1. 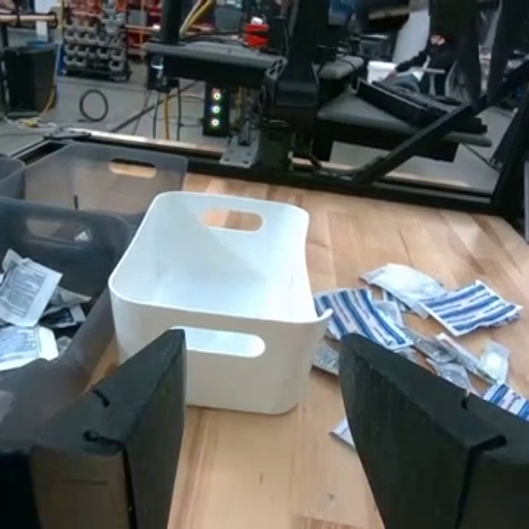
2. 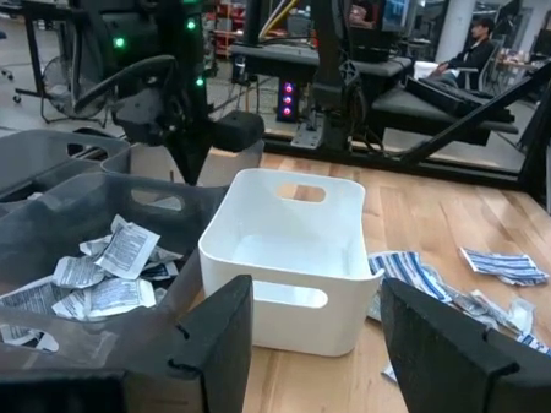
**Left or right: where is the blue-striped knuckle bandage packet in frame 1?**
right

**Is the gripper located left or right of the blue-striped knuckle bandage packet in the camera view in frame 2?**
left

